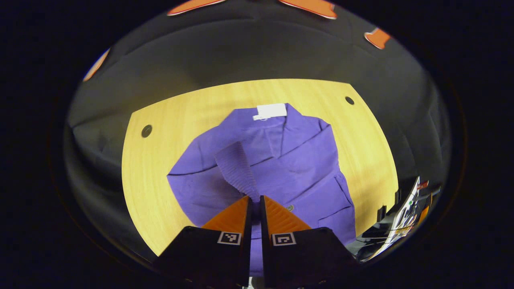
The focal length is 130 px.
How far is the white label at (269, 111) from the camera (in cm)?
42.1
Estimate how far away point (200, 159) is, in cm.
32.8
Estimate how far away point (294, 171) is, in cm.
32.2
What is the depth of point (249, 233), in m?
0.073
